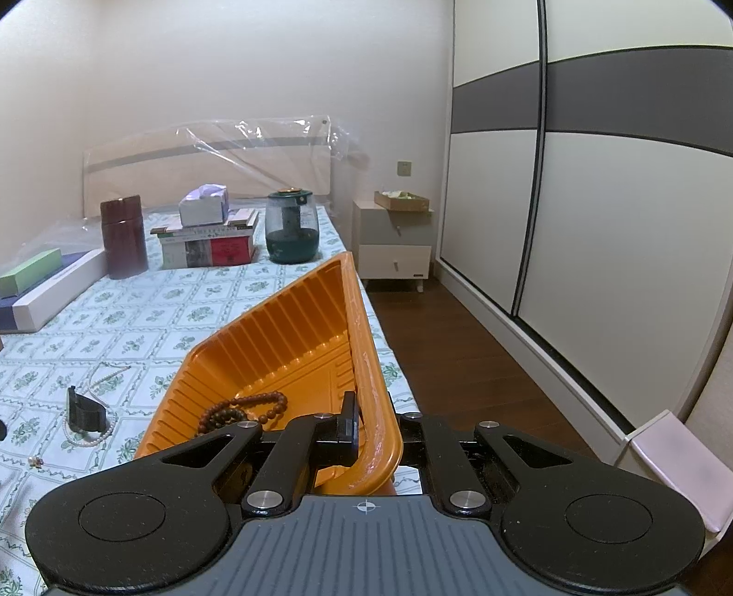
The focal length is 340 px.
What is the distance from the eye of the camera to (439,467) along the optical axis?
2.64 inches

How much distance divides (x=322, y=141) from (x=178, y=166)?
2.808ft

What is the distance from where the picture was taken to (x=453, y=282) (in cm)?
198.3

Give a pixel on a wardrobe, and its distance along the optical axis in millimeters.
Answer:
[598, 228], 943 millimeters

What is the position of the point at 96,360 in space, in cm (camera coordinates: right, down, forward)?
(-38.6, 8.4, 37.8)

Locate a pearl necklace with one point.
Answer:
(96, 438)

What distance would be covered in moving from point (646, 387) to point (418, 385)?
809mm

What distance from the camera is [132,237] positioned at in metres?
0.687

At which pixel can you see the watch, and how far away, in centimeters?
(84, 409), 25.6 centimeters

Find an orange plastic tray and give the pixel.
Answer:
[283, 339]

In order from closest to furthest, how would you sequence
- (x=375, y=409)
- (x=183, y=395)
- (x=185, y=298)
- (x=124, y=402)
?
(x=375, y=409) < (x=183, y=395) < (x=124, y=402) < (x=185, y=298)

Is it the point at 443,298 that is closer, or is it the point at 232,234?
the point at 232,234

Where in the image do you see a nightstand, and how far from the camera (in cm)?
[394,246], 187.2 cm

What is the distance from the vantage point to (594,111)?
85.9 centimetres

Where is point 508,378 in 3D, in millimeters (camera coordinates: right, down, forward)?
(568, 316, 1279)

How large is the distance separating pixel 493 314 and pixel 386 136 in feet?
3.995

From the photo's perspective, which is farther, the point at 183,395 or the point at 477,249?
the point at 477,249

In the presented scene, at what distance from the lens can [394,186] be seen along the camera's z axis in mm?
2080

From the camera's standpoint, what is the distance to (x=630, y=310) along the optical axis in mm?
824

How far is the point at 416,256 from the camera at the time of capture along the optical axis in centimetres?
192.4

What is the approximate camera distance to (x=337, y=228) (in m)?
2.044

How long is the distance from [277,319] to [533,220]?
1.262m
